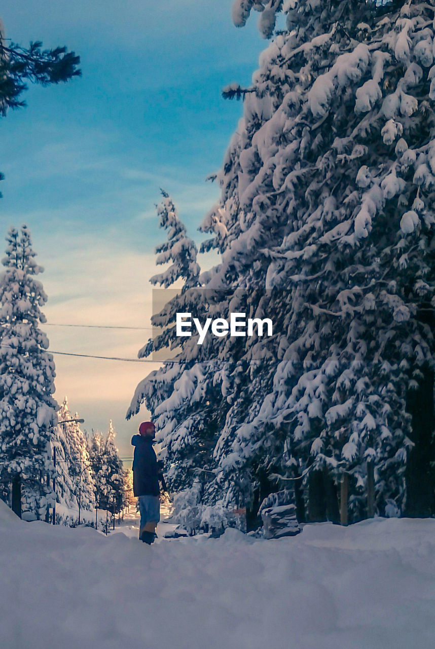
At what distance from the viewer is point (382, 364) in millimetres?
13039

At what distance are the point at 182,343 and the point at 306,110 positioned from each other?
48.5 feet

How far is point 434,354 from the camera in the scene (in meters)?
12.5

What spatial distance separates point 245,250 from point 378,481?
8132mm

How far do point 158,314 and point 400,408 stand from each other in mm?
12917

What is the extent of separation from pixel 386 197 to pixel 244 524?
25091 mm

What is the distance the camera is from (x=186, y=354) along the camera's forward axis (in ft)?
62.5

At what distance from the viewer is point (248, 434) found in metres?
15.6

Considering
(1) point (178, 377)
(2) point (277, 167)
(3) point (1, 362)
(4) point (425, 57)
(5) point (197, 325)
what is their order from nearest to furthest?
1. (4) point (425, 57)
2. (2) point (277, 167)
3. (5) point (197, 325)
4. (1) point (178, 377)
5. (3) point (1, 362)

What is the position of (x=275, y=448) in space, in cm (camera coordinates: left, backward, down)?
(-130, -1583, 277)

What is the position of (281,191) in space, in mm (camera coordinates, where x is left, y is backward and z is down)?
(-1242, -13711, -2567)

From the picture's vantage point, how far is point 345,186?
44.4 ft

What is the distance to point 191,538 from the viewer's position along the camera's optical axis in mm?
17000

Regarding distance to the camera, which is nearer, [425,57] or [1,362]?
[425,57]

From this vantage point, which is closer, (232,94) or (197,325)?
(232,94)

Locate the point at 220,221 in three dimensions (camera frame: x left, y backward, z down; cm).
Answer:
(-11, -2686, -389)

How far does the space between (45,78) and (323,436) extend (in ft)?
27.6

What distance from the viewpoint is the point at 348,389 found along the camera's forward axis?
1338 centimetres

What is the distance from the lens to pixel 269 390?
53.4 feet

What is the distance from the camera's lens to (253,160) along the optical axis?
48.7ft

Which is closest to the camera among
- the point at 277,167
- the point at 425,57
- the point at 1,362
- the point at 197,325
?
the point at 425,57

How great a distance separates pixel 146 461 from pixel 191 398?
11491 millimetres
